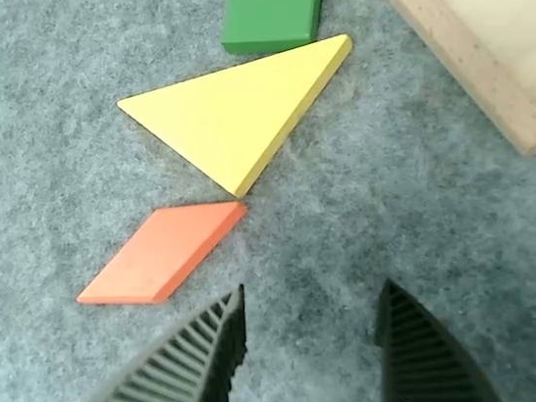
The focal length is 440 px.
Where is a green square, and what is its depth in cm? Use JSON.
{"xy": [271, 18], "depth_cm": 16.4}
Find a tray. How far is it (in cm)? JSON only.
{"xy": [489, 73], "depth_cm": 14.2}
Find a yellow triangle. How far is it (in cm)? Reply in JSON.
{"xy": [238, 117], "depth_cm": 16.2}
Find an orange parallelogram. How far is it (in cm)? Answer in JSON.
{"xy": [160, 252], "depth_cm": 16.4}
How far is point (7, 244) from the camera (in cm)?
19.9
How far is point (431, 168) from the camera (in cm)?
14.6
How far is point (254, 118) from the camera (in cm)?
15.9
